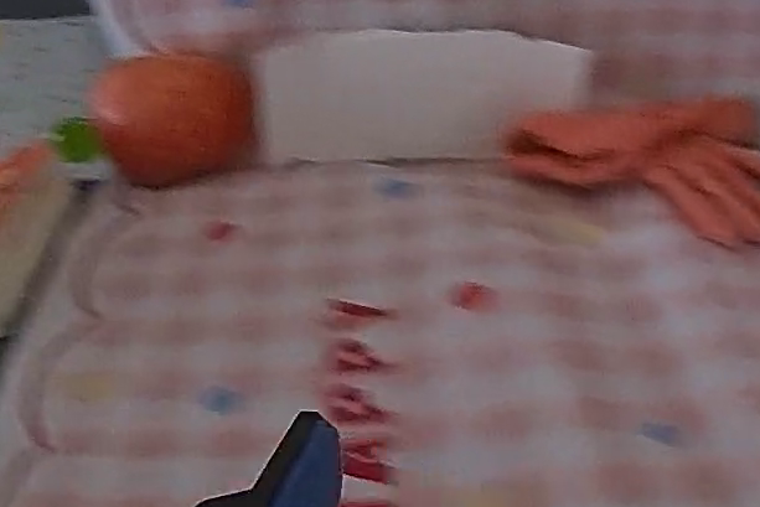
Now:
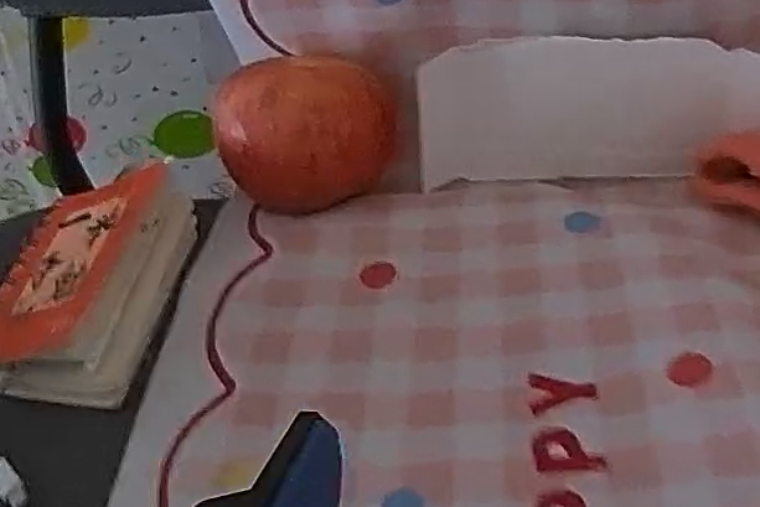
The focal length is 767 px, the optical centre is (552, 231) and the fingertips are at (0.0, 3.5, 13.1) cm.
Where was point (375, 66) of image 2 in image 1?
[228, 60]
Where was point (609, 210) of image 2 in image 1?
[422, 178]
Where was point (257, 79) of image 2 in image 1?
[130, 71]
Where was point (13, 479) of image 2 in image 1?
out of view
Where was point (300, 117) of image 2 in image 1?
[165, 103]
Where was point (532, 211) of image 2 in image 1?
[354, 179]
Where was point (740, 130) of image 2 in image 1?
[540, 110]
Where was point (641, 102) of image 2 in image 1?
[451, 86]
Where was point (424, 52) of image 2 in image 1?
[269, 47]
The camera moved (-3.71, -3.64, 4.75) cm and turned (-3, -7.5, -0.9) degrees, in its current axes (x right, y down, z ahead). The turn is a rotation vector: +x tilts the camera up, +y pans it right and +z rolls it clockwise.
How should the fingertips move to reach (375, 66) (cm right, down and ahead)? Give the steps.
Same point in image 1: (228, 60)
Lens distortion: too large to triangulate
Depth ≈ 34.2 cm
Right of the camera ≈ -8.2 cm
Down from the camera ≈ -7.6 cm
Offset = (right, down, depth) - fingertips = (-8.2, -7.6, 34.2) - (0.0, 3.5, 13.1) = (-8.2, -11.1, 21.1) cm
Between the fingers? no
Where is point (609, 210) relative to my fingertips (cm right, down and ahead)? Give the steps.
Same point in image 1: (422, 178)
Lens distortion: small
Without the rotation = (422, 178) rotated by (3, 7.5, 0.9) degrees = (524, 137)
Shift in x = 524 - 609 = -85 px
Pixels from centre = 524 - 552 = -28 px
Depth = (focal length × move right - pixels from centre × move ahead) / shift = (767 × (-3.71) - (-28) × 4.75) / (-85) = (-2845.57 - (-133)) / (-85) = -2712.57 / (-85) = 31.9 cm
Right of the camera = (x - centre x) × depth / focal length = (609 - 552) × 31.9 / 767 = 2.4 cm
Down from the camera = (y - centre y) × depth / focal length = (210 - 231) × 31.9 / 767 = -0.9 cm
Offset = (right, down, depth) - fingertips = (2.4, -0.9, 31.9) - (0.0, 3.5, 13.1) = (2.4, -4.4, 18.8) cm
Between the fingers? no
